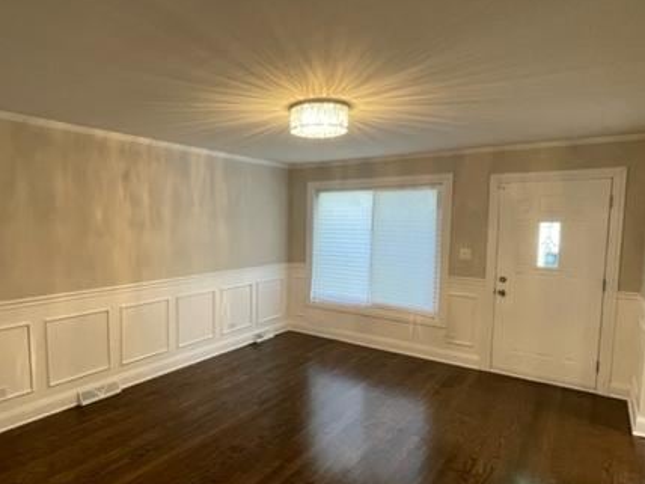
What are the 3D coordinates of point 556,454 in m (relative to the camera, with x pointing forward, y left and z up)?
(3.21, -1.57, -1.46)

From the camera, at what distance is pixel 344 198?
224 inches

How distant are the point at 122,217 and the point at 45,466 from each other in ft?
6.84

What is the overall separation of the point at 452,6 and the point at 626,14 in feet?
2.20

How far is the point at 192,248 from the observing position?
181 inches

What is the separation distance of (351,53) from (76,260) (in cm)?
276

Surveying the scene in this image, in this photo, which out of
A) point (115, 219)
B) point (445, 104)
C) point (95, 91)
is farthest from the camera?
point (115, 219)

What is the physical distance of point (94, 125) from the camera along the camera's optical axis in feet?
11.2

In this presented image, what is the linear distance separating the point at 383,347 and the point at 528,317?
5.23 ft

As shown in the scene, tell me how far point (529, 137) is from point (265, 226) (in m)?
3.03

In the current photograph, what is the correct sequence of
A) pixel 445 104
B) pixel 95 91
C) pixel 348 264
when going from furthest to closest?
pixel 348 264
pixel 445 104
pixel 95 91

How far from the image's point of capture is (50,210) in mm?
3220

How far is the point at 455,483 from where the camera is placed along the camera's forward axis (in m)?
2.76

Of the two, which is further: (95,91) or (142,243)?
(142,243)

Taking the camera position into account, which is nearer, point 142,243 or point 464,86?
point 464,86

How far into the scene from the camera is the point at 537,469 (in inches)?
118

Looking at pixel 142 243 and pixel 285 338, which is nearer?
pixel 142 243

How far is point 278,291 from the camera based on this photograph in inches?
235

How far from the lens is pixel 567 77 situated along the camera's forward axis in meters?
2.57

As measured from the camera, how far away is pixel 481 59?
223 centimetres

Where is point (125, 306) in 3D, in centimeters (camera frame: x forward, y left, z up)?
(388, 184, -61)

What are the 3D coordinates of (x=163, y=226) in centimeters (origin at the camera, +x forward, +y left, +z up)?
(424, 161, 15)

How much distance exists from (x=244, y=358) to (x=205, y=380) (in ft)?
2.50
